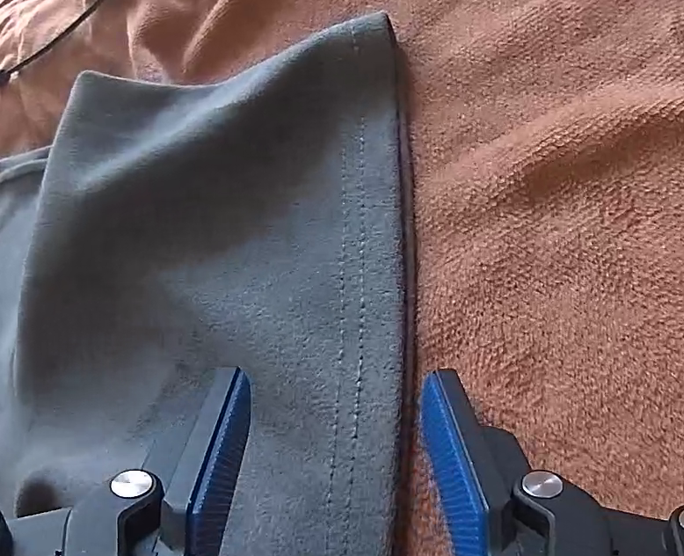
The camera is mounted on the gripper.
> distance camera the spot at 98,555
0.065 m
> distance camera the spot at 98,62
0.249 m
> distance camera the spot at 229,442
0.100 m
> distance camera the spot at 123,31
0.242 m
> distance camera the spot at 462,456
0.092 m
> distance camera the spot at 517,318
0.135 m
